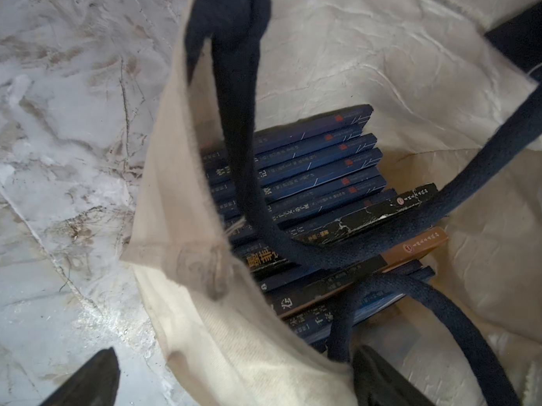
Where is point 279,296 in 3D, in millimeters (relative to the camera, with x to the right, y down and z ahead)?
(5, 64, 191)

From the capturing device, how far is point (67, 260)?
244 mm

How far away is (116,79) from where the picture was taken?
25.4 centimetres

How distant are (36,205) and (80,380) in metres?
0.244

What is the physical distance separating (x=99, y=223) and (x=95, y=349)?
5.18 inches

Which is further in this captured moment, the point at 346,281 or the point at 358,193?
the point at 358,193

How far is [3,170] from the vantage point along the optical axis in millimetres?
218

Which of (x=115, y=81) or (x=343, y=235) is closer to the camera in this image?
(x=343, y=235)

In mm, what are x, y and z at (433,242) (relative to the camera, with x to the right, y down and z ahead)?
(128, 30, 229)

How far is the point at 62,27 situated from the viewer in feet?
0.764

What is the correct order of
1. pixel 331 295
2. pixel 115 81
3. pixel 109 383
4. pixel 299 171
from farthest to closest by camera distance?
pixel 115 81 > pixel 299 171 > pixel 331 295 > pixel 109 383

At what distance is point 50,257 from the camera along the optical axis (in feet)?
0.779

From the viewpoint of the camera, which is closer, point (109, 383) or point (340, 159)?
point (109, 383)

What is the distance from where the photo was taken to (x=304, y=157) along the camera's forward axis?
0.231 metres

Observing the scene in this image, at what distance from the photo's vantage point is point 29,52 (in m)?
0.223

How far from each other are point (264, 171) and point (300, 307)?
0.336 feet

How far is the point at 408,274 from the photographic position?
0.232 metres

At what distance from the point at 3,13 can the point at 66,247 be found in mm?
209

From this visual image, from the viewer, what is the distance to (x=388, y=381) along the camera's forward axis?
0.077 meters

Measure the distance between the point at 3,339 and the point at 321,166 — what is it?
13.78 inches

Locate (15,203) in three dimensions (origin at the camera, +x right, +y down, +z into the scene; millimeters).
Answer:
(-246, 0, 223)

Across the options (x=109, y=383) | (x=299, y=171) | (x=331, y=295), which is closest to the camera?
(x=109, y=383)

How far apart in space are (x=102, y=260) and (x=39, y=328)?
89 millimetres
